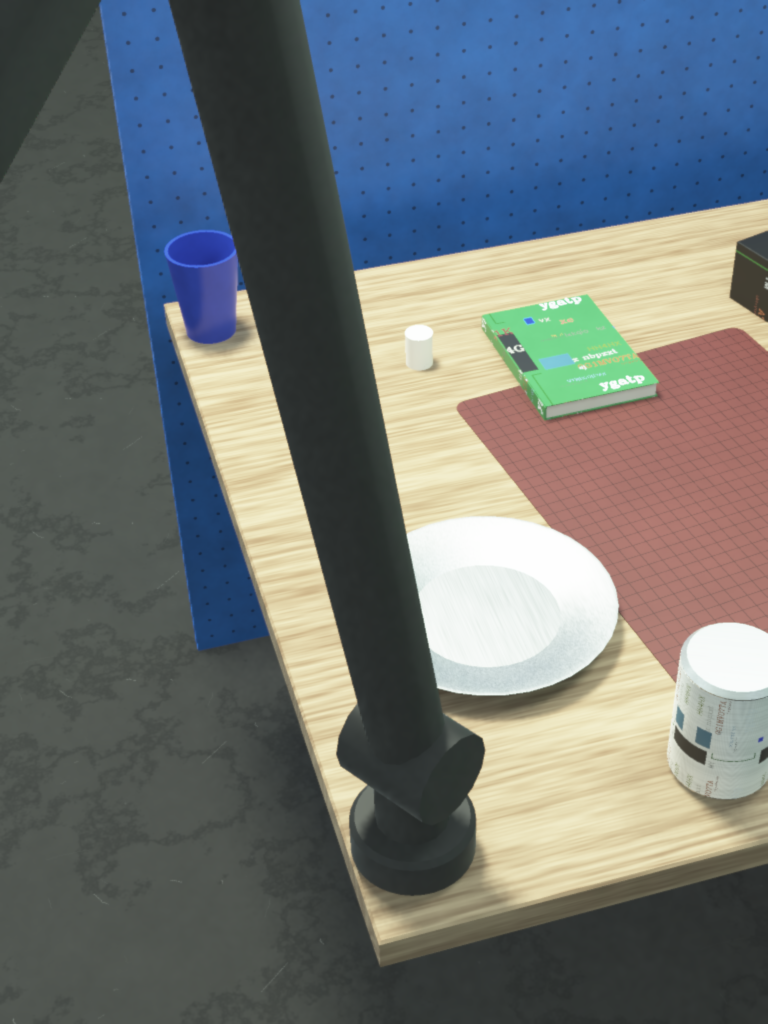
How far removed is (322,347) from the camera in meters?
0.701

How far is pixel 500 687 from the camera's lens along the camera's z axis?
1.141 meters

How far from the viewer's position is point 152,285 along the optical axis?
5.631 ft

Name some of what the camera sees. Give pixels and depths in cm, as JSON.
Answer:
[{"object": "cylinder", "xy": [419, 347], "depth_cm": 148.5}, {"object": "book", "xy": [568, 356], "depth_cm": 148.3}]

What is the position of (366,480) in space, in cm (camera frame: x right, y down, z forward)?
(-0.9, -1.6, 77.1)

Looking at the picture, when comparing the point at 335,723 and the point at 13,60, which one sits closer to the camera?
the point at 13,60

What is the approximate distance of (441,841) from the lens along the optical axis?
101.0 cm

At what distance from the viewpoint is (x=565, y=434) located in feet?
4.632

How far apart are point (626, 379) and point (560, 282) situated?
21.5 centimetres

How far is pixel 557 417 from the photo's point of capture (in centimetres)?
143.2

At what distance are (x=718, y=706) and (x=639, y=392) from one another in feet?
1.634

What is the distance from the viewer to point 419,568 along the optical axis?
1259 millimetres

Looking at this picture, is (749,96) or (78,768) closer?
(749,96)

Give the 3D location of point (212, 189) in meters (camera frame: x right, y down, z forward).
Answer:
(-0.189, -0.355, 1.664)

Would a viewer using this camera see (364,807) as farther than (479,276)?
No

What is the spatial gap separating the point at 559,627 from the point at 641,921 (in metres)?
0.657

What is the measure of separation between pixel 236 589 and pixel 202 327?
57.8 cm

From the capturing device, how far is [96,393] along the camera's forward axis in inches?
101.17
